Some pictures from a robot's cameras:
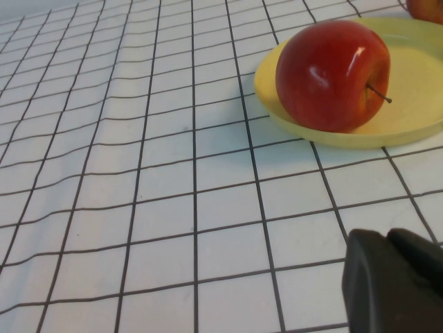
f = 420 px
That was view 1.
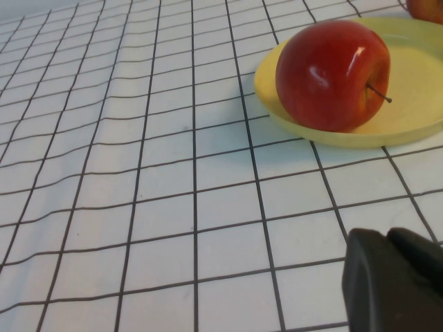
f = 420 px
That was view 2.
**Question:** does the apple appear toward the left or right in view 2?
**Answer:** Right

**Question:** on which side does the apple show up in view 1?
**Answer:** Right

